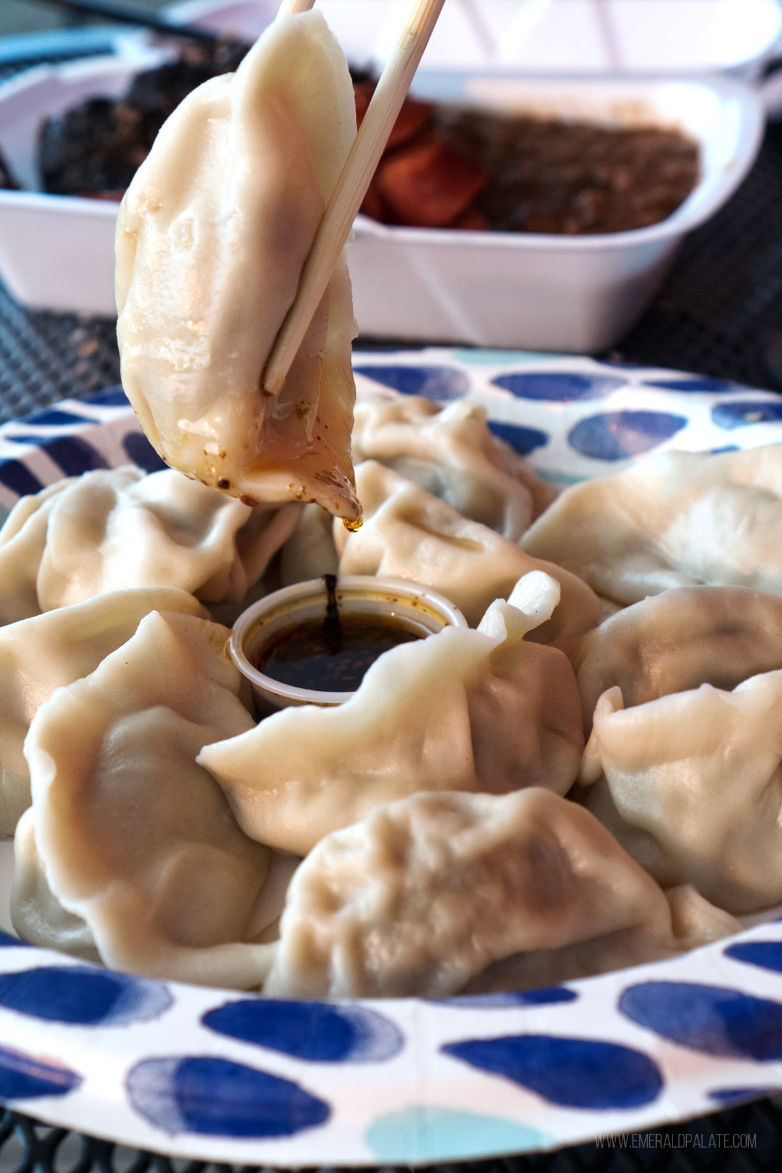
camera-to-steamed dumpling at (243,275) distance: 248 mm
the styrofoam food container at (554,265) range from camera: 436 mm
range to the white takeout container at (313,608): 311 mm
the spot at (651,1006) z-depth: 217 mm
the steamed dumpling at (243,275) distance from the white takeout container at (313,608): 84 mm
